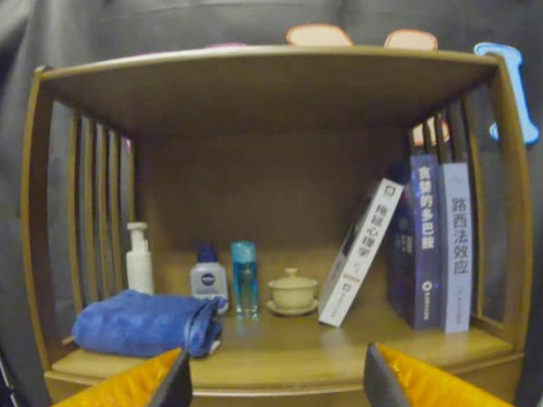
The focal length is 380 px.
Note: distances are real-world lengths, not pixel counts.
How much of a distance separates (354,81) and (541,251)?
29.11 inches

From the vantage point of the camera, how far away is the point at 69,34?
725 mm

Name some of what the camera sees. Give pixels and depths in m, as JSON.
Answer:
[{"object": "dark blue book", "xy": [421, 241], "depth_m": 0.467}, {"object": "small bottle", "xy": [209, 281], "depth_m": 0.609}, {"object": "countertop", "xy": [273, 355], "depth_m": 0.417}, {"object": "bench", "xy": [342, 344], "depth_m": 0.441}, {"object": "white book", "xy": [361, 250], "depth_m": 0.517}, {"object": "wooden cabinet", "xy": [280, 241], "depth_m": 0.691}]

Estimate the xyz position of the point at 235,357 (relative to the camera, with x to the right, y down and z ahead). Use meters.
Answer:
(-0.043, 0.209, 0.412)

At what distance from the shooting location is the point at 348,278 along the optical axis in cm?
51.6

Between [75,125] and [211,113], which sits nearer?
[75,125]

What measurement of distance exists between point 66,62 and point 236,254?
0.637 m

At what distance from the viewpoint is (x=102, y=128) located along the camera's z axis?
1.798 ft

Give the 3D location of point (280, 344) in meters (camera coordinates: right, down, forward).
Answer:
(0.011, 0.208, 0.457)

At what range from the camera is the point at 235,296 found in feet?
1.997

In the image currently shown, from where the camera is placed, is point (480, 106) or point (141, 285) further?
point (480, 106)

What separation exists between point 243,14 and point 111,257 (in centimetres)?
67.3

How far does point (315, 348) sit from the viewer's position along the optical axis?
430 millimetres

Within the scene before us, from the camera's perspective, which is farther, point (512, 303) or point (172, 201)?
point (172, 201)

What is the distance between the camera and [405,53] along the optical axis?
1.241 feet

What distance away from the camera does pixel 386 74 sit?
0.430 m

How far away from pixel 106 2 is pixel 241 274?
830 mm

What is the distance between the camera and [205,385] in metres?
0.337
